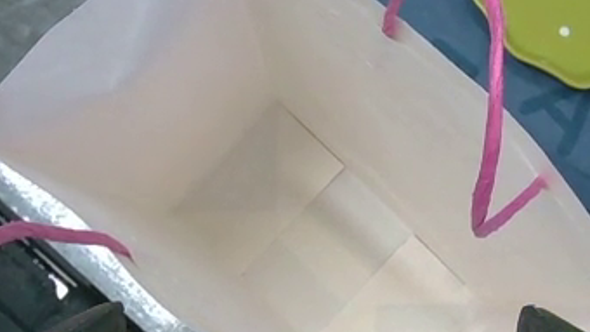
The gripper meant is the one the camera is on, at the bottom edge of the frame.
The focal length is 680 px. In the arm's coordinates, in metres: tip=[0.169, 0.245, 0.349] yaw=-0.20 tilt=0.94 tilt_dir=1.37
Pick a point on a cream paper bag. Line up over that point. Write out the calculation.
Cream paper bag: pixel (278, 155)
Where the gripper would land: (346, 295)
Offset right in the image: about -0.049 m
Offset up in the image: about 0.100 m
Image right, in the arm's axes = (cos(yaw), sin(yaw)) = (cos(-0.20), sin(-0.20)) = (0.980, -0.199)
Image up, in the arm's axes = (-sin(yaw), cos(yaw)) = (0.199, 0.980)
Move = offset right * image right + offset up * image up = -0.049 * (0.980, -0.199) + 0.100 * (0.199, 0.980) = (-0.028, 0.108) m
New position = tip + move = (0.169, 0.245) + (-0.028, 0.108) = (0.141, 0.353) m
Length of the move = sqrt((-0.028)^2 + 0.108^2) = 0.112 m
Lined up before moving (within 0.02 m)? 0.112 >= 0.02, so no
